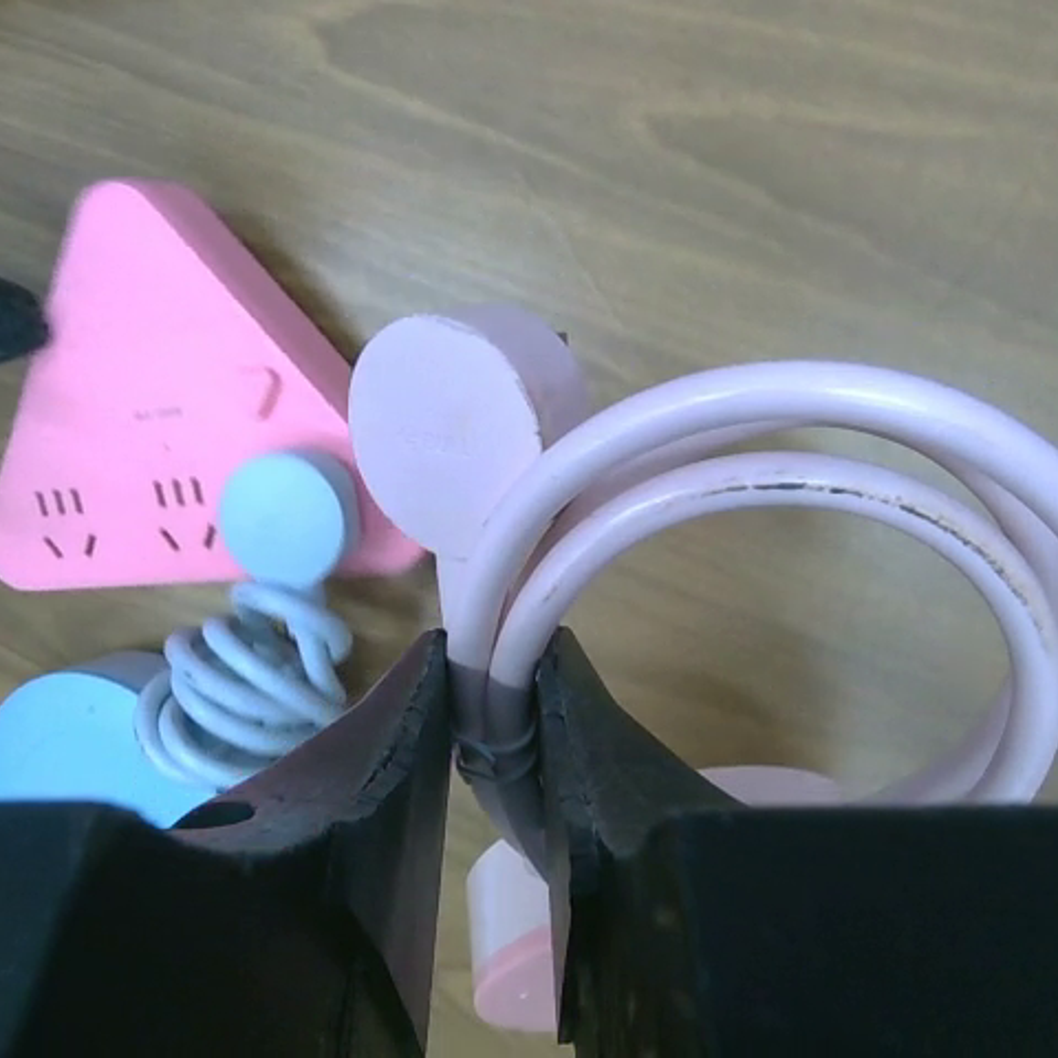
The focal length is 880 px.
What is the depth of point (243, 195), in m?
0.28
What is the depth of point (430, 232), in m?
0.27
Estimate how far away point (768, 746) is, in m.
0.26
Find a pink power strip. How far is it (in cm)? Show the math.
Pixel: (184, 369)
Edge pixels: (186, 191), (204, 580)
Span in pixels = sqrt((204 - 186)**2 + (580 - 191)**2) = 389 px
True span ~ 11.2 cm
Depth = focal length * true span / span in pixels = 880 * 11.2 / 389 = 25.3 cm
